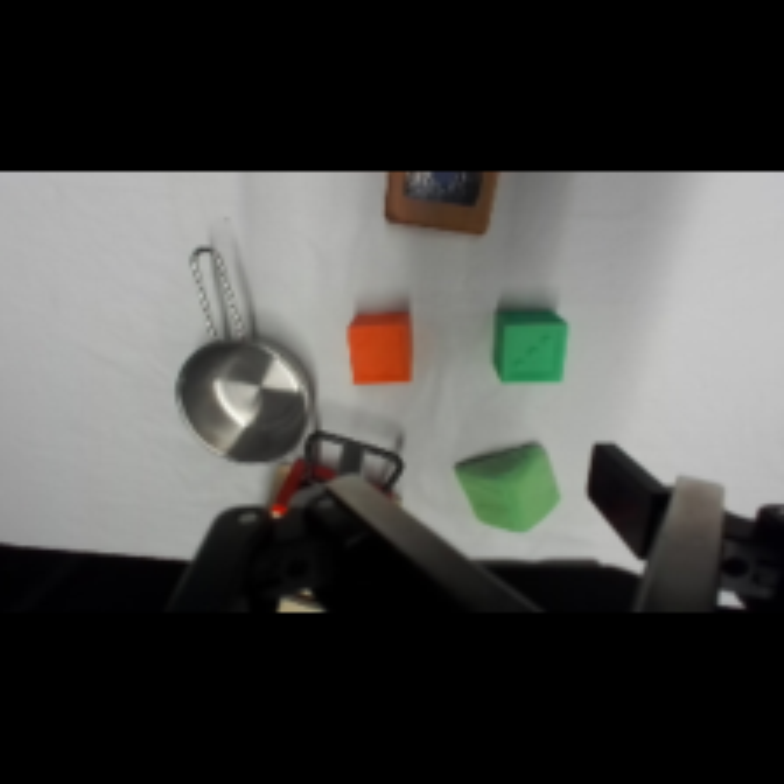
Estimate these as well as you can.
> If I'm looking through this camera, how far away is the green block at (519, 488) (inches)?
The camera is 17.5 inches from the green block at (519, 488).
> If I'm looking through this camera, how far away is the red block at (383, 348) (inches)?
The camera is 15.4 inches from the red block at (383, 348).
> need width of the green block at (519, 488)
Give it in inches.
About 3.8 inches, judging by the image.
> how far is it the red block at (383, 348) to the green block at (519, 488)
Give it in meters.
The distance is about 0.207 meters.
